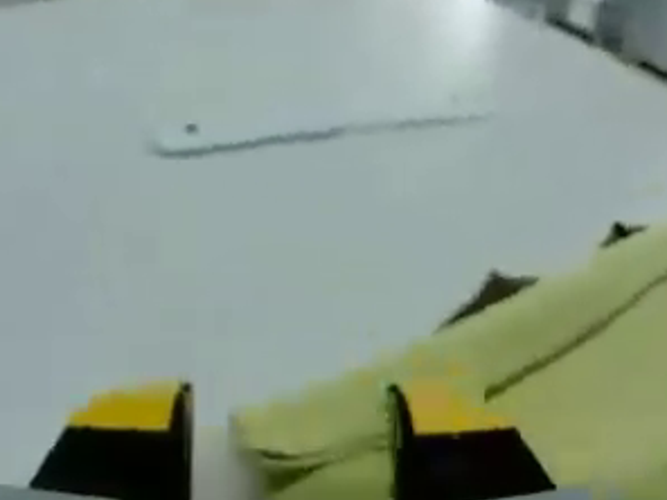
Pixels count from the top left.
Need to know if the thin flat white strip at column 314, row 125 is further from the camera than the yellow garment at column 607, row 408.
yes
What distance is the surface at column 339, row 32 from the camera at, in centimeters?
52.4
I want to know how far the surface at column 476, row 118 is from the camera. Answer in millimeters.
373
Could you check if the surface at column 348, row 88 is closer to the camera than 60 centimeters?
yes
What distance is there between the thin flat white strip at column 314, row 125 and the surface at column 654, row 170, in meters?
0.298
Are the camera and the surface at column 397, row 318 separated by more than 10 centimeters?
yes
